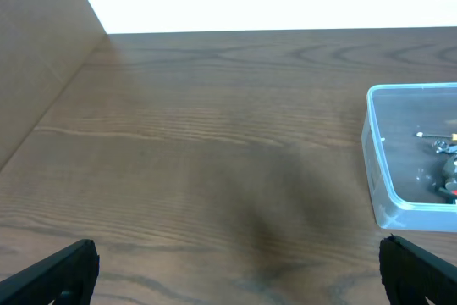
Distance from the claw tips to the container seen at (449,108) is estimated at 0.44 m.
